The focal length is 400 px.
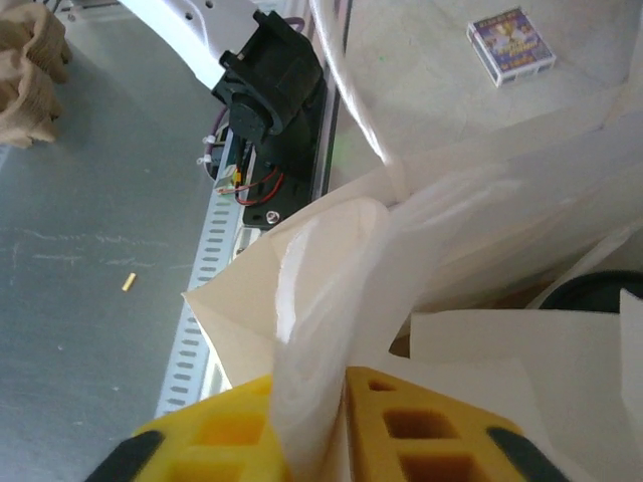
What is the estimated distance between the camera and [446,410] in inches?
2.74

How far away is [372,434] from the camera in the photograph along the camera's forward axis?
0.205 feet

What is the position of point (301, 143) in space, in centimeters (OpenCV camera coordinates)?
(-1.5, -10.1, 40.2)

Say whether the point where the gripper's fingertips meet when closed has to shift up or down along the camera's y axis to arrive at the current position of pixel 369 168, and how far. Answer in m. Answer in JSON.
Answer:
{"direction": "up", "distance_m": 0.114}

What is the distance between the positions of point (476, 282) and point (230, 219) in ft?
0.925

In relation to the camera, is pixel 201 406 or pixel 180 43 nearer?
pixel 201 406

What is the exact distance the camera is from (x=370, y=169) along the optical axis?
0.419 m

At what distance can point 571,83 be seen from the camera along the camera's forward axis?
40.6 centimetres

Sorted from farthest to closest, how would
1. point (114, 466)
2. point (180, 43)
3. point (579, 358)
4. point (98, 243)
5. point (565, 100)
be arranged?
point (98, 243), point (565, 100), point (180, 43), point (579, 358), point (114, 466)

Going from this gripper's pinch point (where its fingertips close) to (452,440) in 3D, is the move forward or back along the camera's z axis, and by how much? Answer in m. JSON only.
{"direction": "back", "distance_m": 0.032}

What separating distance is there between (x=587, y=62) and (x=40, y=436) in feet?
2.203

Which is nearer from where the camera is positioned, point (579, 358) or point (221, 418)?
point (221, 418)

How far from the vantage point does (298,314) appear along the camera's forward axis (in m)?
0.075

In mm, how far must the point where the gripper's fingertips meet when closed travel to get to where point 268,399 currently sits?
22

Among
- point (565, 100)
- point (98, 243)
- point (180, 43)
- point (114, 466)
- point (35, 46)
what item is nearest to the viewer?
point (114, 466)

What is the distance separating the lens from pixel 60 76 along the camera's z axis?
0.576 m

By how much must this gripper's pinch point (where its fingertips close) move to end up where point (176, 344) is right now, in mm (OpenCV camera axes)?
(-141, 67, 299)

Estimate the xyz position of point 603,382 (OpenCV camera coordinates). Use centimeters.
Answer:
(13.4, 6.5, 18.2)

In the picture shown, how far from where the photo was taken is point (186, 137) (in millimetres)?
494

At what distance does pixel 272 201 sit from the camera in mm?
420

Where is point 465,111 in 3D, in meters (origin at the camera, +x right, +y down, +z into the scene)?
(0.159, -0.140, 0.420)

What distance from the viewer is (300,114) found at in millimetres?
372

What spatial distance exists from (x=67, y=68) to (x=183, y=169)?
30.9 centimetres

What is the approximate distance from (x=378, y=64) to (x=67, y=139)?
427 mm

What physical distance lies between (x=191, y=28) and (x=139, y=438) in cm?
30.9

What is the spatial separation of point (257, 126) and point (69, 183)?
1.031 feet

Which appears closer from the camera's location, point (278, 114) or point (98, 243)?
point (278, 114)
